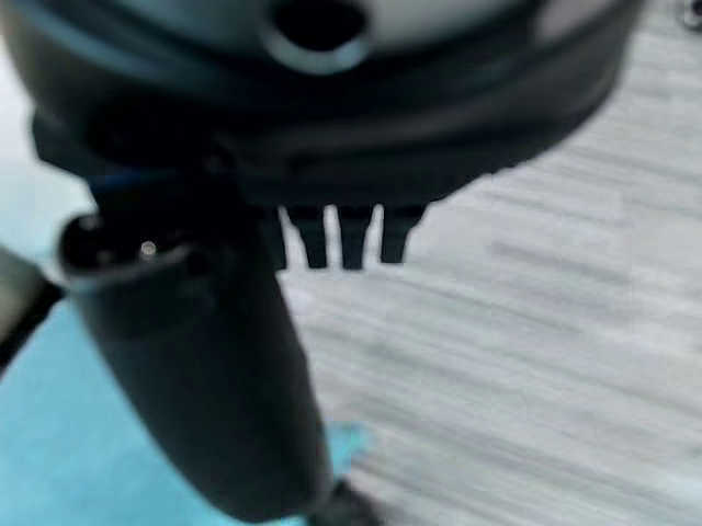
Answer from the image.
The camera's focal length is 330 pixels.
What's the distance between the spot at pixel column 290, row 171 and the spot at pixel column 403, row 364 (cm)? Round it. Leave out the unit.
45
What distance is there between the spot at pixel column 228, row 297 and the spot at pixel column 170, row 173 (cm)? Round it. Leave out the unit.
2
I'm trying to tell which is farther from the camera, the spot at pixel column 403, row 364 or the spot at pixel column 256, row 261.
spot at pixel column 403, row 364
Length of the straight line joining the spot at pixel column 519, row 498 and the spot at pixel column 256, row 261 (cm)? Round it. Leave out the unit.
47
